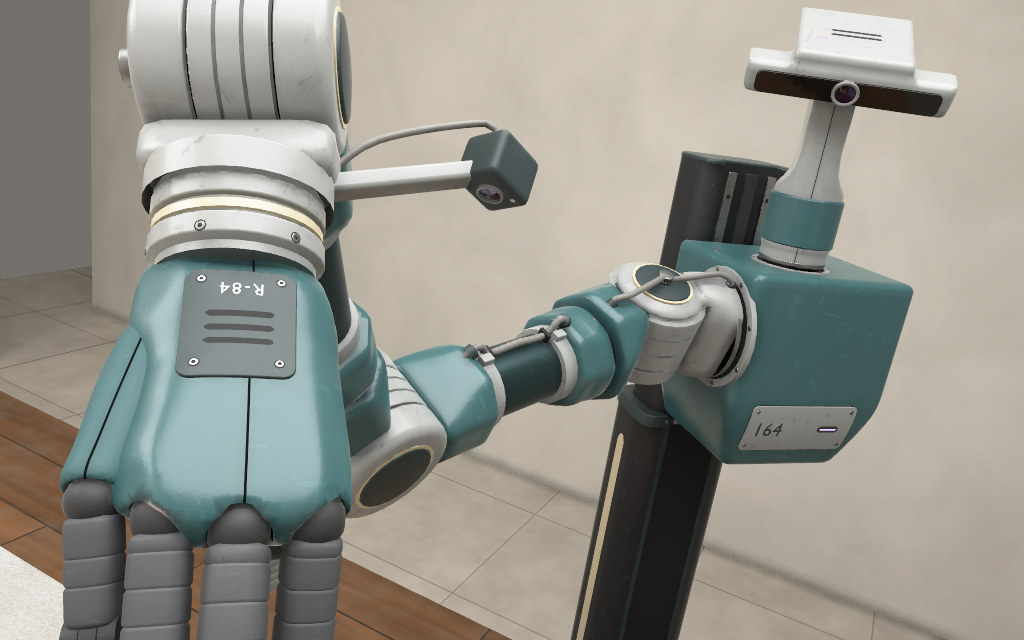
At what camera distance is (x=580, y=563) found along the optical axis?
225.9 centimetres

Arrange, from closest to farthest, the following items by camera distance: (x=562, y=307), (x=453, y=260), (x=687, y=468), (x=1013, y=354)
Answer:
(x=562, y=307) → (x=687, y=468) → (x=1013, y=354) → (x=453, y=260)

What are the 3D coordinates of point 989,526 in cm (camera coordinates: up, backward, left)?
(-54.5, -206.8, -126.0)

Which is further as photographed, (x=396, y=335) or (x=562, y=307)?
(x=396, y=335)

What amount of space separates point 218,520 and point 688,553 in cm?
95.1

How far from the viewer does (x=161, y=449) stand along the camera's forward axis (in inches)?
8.34

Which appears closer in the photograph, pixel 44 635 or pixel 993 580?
pixel 44 635

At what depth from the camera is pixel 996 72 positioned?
6.134 feet

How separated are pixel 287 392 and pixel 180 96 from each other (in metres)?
0.12

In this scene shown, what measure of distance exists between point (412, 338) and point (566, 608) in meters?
1.14

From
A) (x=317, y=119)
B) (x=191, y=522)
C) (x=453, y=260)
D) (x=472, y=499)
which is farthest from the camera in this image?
(x=453, y=260)

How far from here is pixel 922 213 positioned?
2.00 meters

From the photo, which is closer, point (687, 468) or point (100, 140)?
point (687, 468)

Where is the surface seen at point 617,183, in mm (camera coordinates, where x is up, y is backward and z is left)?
(410, -2353, -317)

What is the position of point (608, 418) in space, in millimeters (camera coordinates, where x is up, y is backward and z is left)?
(-316, -2518, -310)

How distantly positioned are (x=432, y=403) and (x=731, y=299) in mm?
342

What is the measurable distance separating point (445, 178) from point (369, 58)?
2542 millimetres

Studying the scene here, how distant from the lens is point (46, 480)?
3.264 feet

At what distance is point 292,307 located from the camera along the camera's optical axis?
0.25 meters

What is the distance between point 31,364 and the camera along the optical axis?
9.735 feet

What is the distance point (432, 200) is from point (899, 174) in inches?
56.02

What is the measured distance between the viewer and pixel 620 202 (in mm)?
2360

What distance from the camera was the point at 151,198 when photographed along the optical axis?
0.883 feet
